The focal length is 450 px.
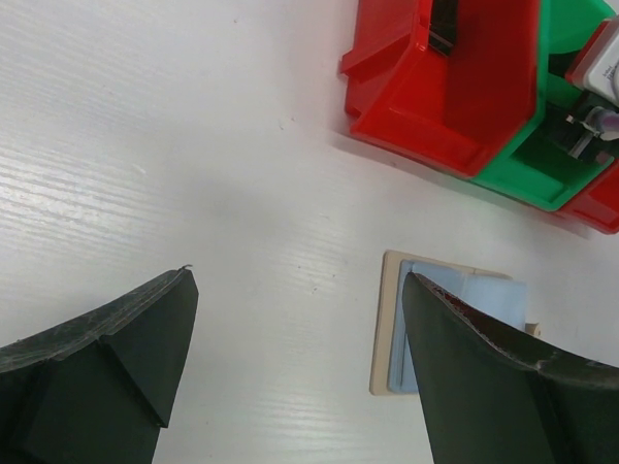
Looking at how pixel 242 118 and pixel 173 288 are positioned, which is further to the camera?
pixel 242 118

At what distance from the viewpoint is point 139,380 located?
0.102 meters

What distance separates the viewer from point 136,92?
24.1 centimetres

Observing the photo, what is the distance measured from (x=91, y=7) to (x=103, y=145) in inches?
2.86

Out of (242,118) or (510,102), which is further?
(510,102)

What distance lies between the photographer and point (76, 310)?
0.219 meters

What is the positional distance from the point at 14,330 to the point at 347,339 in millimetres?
193

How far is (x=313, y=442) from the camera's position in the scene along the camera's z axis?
286 millimetres

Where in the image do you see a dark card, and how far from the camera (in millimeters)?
(444, 14), 366 millimeters

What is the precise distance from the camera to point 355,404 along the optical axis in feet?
1.006

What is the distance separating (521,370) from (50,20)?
0.839 ft

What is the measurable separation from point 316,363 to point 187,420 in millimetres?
87

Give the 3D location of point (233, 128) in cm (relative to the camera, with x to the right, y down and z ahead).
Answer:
(-4.6, -6.3, 27.1)

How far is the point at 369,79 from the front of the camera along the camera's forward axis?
0.292m

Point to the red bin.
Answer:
(405, 94)

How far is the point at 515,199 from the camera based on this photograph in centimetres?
42.2

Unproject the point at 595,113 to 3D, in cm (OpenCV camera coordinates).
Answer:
(18.3, -7.6, 28.3)

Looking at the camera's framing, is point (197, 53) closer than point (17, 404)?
No

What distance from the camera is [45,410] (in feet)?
0.222
